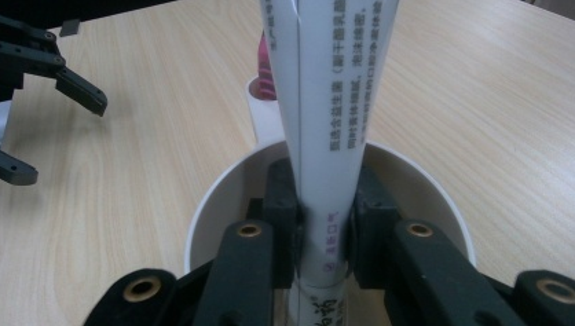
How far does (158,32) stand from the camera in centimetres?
37.5

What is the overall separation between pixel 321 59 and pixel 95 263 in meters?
0.197

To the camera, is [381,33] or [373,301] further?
[373,301]

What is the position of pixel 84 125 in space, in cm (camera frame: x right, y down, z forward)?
(-18.2, -3.3, 26.7)

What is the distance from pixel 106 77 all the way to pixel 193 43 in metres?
0.102

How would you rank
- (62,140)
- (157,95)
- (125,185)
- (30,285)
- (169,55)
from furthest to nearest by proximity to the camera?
(169,55) > (157,95) > (62,140) > (125,185) > (30,285)

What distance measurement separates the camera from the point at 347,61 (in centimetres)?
5.2

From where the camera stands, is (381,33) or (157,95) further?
(157,95)

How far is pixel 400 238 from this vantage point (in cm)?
6.6

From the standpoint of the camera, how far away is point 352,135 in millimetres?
61

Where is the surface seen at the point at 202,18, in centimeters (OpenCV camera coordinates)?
(-11.1, -19.1, 39.3)

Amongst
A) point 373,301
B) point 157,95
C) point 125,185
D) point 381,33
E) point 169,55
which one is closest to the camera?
point 381,33

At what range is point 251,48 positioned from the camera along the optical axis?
336 millimetres

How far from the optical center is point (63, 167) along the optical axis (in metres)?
0.237

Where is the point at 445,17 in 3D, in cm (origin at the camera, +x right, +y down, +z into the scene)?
(19.4, -18.0, 36.4)

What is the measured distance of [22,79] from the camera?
242 mm

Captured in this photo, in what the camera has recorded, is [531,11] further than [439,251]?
Yes

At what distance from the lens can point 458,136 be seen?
0.770 ft

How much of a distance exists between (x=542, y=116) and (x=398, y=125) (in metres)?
0.121

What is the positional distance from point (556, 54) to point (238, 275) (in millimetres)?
397

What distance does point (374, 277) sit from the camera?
77 millimetres

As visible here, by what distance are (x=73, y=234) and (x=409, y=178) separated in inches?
8.36

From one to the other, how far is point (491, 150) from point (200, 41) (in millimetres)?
318
